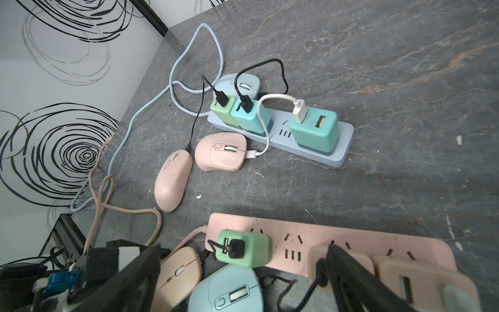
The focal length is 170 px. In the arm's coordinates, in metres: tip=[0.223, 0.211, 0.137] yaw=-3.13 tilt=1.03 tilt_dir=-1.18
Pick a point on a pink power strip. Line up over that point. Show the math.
Pink power strip: pixel (359, 243)
Going straight down, the gripper lands at: (298, 252)
Gap right in the image ≈ 0.054 m
Gap up in the image ≈ 0.007 m
Image right, in the arm's axes = (cos(yaw), sin(yaw)) = (cos(-3.13), sin(-3.13)) = (-1.000, -0.012)
Image up, in the arm's axes = (-sin(yaw), cos(yaw)) = (0.012, -1.000)
Move = gap right × image right + gap up × image up = 0.054 × (-1.000, -0.012) + 0.007 × (0.012, -1.000) = (-0.054, -0.008) m
Target = tip + move = (0.223, 0.211) + (-0.054, -0.008) = (0.169, 0.203) m
Distance to move = √((-0.054)² + (-0.008)²) = 0.055 m
Lined up before moving (within 0.02 m)? 0.055 ≥ 0.02, so no
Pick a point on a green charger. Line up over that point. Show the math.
Green charger: pixel (244, 248)
Going straight down, the gripper lands at: (298, 252)
Gap right in the image ≈ -0.033 m
Gap up in the image ≈ 0.002 m
Image right, in the arm's axes = (cos(yaw), sin(yaw)) = (cos(-3.13), sin(-3.13)) = (-1.000, -0.012)
Image up, in the arm's axes = (-sin(yaw), cos(yaw)) = (0.012, -1.000)
Move = gap right × image right + gap up × image up = -0.033 × (-1.000, -0.012) + 0.002 × (0.012, -1.000) = (0.033, -0.002) m
Target = tip + move = (0.223, 0.211) + (0.033, -0.002) = (0.256, 0.209) m
Distance to move = √(0.033² + (-0.002)²) = 0.033 m
Lined up before moving (within 0.02 m)? 0.033 ≥ 0.02, so no
